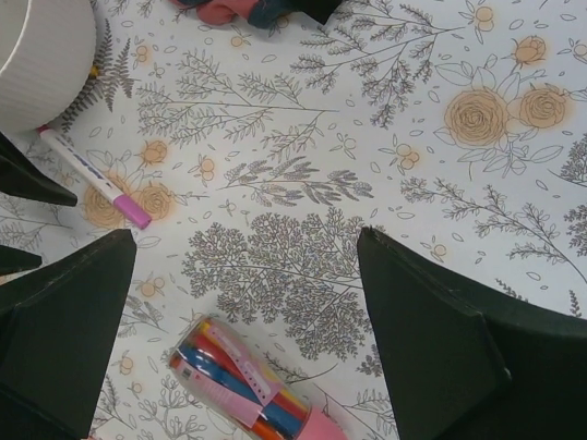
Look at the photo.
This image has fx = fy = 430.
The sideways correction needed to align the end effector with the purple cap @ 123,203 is 9.6 centimetres to the left.
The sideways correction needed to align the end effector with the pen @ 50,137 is 15.9 centimetres to the left.
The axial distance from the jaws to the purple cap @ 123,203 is 11.9 centimetres.
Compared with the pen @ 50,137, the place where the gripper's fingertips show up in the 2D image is lower.
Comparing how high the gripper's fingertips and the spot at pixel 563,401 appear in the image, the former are higher.
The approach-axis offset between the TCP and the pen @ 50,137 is 16.7 centimetres.
